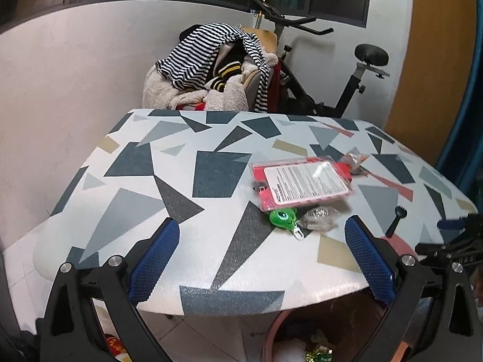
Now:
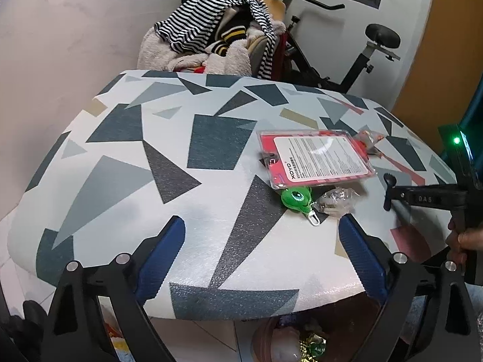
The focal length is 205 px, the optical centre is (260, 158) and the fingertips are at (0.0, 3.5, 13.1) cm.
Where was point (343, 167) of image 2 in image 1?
[325, 189]
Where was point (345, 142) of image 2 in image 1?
[328, 167]
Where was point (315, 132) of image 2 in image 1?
[302, 160]
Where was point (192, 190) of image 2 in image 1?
[197, 215]
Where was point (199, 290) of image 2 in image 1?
[202, 291]
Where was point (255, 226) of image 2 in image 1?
[248, 242]
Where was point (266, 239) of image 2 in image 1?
[257, 251]
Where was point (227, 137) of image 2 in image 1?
[225, 170]
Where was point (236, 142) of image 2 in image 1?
[233, 174]
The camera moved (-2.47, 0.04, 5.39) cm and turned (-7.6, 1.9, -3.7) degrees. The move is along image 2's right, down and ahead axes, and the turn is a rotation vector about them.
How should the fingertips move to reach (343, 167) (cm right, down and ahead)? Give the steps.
Same point in image 1: (325, 189)
Lens distortion: too large to triangulate
Estimated depth ≈ 27.1 cm
Right of the camera ≈ 11.7 cm
Down from the camera ≈ 1.2 cm
From the fingertips = (right, down, depth) - fingertips = (11.7, 1.2, 27.1) - (0.0, 3.5, 13.1) = (11.7, -2.3, 14.0) cm
Would the fingertips close on that exact spot? no
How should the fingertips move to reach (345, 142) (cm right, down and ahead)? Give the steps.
Same point in image 1: (328, 167)
Lens distortion: too large to triangulate
Estimated depth ≈ 31.5 cm
Right of the camera ≈ 13.9 cm
Down from the camera ≈ -2.6 cm
From the fingertips = (right, down, depth) - fingertips = (13.9, -2.6, 31.5) - (0.0, 3.5, 13.1) = (13.9, -6.1, 18.4) cm
Would the fingertips close on that exact spot? no
